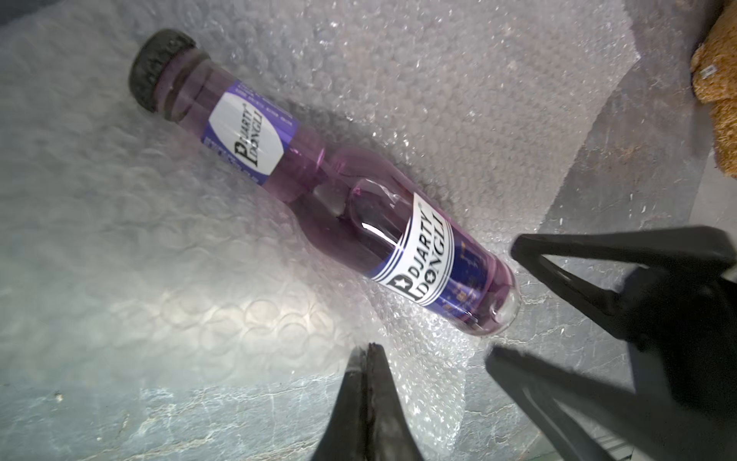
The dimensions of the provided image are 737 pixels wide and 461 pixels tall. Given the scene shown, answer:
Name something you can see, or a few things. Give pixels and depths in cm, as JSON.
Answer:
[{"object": "wrap", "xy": [438, 99], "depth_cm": 17.9}, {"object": "bottle", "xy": [338, 199], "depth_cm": 10.3}]

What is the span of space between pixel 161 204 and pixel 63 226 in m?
0.04

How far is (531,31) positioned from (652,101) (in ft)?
0.81

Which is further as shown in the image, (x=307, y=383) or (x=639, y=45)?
(x=639, y=45)

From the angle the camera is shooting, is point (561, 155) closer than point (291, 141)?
No

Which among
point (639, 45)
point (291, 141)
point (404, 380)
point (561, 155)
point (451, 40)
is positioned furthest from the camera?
point (639, 45)

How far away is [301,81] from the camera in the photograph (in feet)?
0.46

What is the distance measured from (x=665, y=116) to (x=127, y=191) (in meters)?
0.57

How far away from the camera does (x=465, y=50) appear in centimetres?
18.3

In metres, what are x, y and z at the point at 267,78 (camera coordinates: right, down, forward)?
(-0.051, -0.069, 0.133)

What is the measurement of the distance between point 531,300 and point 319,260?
0.23 metres

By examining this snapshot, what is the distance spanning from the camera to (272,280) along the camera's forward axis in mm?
150

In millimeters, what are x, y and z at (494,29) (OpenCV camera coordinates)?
(96, -135, 193)

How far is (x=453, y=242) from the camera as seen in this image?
0.408ft

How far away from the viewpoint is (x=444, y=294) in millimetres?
126

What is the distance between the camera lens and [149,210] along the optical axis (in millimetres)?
121

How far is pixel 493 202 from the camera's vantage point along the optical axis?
21.8cm

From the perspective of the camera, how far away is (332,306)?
6.66 inches
